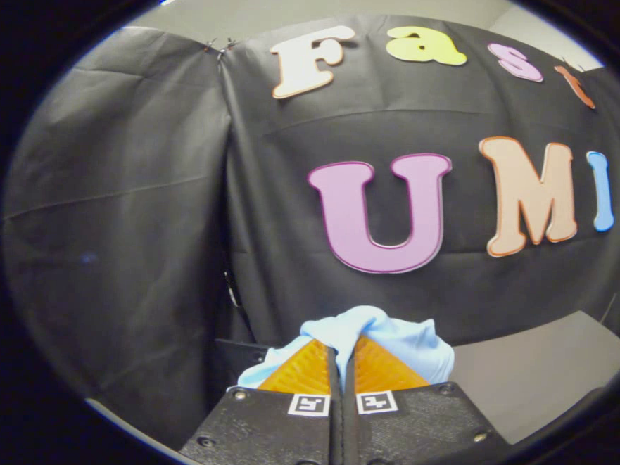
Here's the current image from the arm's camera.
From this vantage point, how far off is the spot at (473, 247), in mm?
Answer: Depth: 422mm.
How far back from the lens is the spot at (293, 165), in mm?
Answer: That's 538mm.
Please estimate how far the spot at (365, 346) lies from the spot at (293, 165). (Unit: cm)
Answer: My estimate is 50.6cm.
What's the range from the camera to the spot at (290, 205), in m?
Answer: 0.552m or so.
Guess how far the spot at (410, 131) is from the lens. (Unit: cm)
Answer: Close to 42.9cm.
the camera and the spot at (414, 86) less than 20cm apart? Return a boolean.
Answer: false
